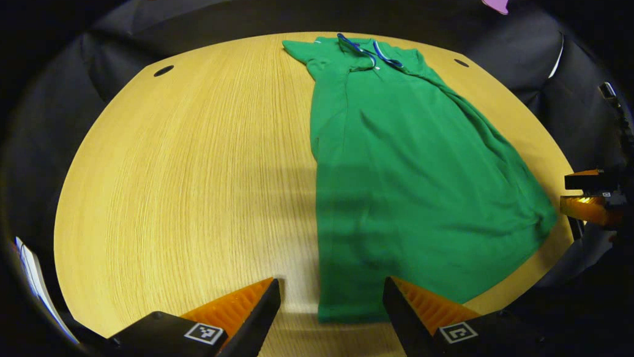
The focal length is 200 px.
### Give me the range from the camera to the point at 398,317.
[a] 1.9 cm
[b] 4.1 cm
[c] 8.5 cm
[c] 8.5 cm

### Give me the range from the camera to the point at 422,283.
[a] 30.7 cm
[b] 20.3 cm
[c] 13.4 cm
[c] 13.4 cm

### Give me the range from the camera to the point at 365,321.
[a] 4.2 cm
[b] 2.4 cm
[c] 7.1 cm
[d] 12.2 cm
[d] 12.2 cm

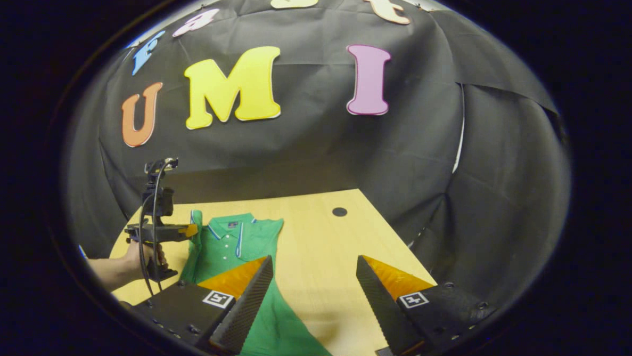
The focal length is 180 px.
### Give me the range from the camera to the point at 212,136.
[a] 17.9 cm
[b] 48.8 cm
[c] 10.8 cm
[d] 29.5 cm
[b] 48.8 cm

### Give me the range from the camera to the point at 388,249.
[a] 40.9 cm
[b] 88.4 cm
[a] 40.9 cm

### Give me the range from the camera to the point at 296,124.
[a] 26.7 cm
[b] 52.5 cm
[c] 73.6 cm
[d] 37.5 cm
[b] 52.5 cm

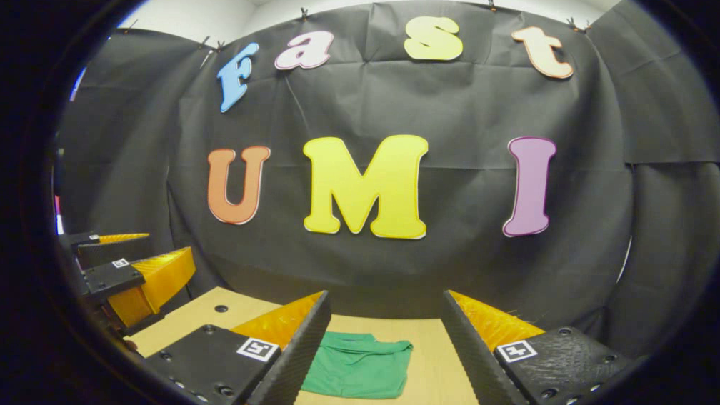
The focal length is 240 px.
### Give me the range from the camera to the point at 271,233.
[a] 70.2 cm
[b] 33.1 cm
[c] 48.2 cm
[a] 70.2 cm

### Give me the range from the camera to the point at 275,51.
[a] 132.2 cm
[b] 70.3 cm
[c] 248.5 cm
[b] 70.3 cm

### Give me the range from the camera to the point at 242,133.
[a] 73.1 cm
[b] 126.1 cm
[a] 73.1 cm

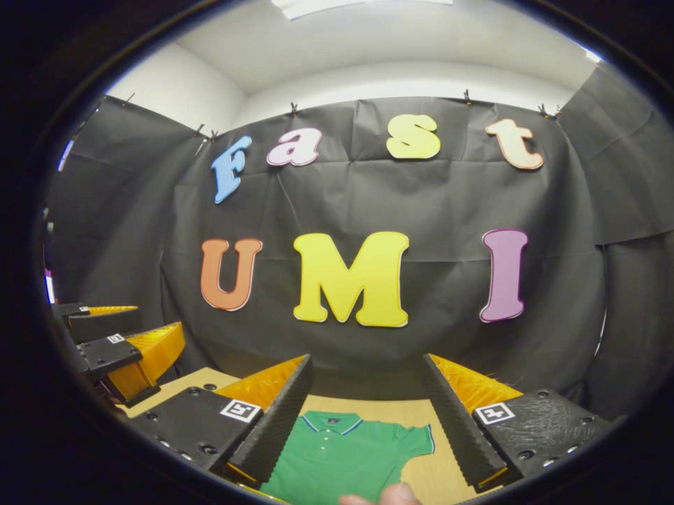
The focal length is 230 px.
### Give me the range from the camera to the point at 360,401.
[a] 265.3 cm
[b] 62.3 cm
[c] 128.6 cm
[b] 62.3 cm

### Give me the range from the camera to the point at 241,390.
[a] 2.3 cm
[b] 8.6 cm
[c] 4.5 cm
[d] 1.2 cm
[b] 8.6 cm

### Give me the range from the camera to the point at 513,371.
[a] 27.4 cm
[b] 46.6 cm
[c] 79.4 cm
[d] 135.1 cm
[b] 46.6 cm

